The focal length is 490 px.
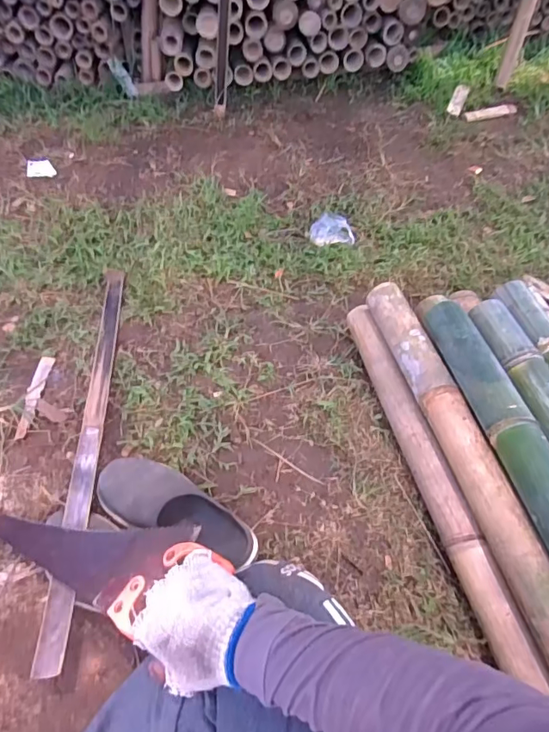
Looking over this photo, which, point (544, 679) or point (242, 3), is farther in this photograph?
point (242, 3)

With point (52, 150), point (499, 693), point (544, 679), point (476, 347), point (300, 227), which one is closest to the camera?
point (499, 693)

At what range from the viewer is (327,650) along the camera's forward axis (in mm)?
385

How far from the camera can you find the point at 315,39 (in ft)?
5.663

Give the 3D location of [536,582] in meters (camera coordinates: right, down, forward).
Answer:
(0.322, 0.266, 0.597)

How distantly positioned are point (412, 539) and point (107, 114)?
5.772 feet

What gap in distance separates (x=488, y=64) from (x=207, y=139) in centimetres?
112.7

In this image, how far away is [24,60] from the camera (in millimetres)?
1812

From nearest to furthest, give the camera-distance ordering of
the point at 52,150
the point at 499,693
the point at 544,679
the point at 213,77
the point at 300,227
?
the point at 499,693 < the point at 544,679 < the point at 300,227 < the point at 52,150 < the point at 213,77

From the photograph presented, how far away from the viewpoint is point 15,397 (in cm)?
92.4

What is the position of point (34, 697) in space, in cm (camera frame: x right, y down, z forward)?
(-30.9, 42.7, 62.6)

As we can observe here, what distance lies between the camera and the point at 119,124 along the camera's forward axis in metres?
1.707

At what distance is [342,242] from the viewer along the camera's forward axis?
4.315 ft

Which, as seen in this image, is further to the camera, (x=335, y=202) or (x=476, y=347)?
(x=335, y=202)

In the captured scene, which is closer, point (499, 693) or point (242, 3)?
point (499, 693)

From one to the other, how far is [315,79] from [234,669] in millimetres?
1962

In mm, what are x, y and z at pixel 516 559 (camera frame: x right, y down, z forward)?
(309, 247, 620)

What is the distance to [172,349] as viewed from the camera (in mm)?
1017

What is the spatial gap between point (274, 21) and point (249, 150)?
507 mm

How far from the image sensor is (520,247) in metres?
1.247

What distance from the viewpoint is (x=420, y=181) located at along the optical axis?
1491 millimetres

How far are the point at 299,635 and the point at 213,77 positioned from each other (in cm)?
185.2

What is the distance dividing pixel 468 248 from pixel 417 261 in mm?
141
